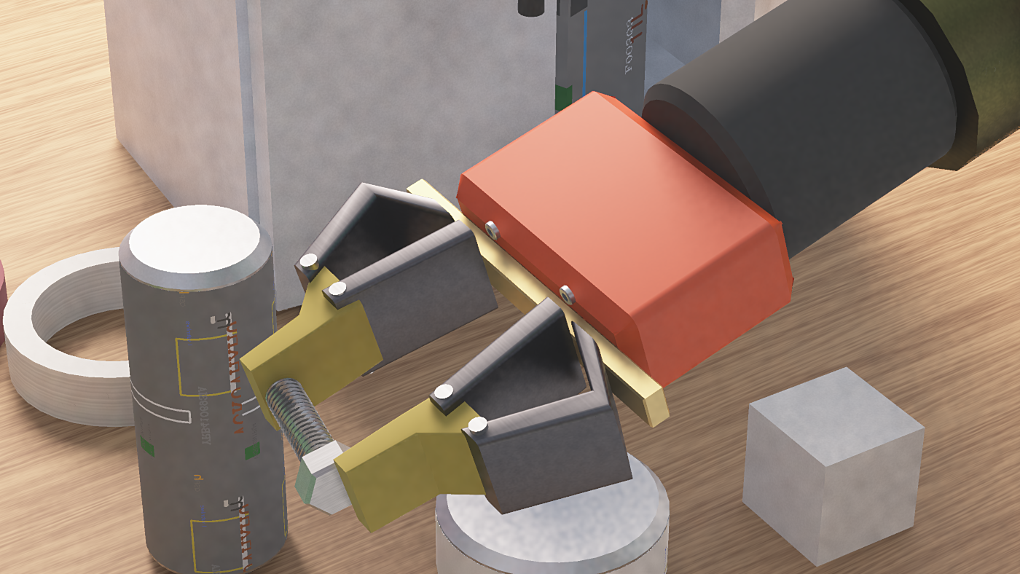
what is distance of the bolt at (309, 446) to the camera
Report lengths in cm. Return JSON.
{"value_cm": 60.2}
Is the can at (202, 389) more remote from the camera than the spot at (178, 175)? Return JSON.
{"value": false}
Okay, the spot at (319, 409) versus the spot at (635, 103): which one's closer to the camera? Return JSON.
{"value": "spot at (319, 409)"}
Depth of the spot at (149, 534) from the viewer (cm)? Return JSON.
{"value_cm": 90.9}
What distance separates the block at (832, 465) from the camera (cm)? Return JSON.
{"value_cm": 89.5}
